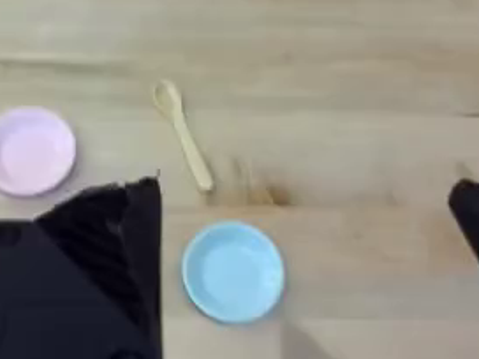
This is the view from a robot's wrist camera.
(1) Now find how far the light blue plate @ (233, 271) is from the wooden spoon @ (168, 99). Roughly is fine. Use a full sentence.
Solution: Taking depth into account, the wooden spoon @ (168, 99) and the light blue plate @ (233, 271) are 164 mm apart.
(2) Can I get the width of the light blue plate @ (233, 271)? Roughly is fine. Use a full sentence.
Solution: The width of the light blue plate @ (233, 271) is 79 mm.
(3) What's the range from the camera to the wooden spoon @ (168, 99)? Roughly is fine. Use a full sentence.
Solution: The depth at the wooden spoon @ (168, 99) is 572 mm.
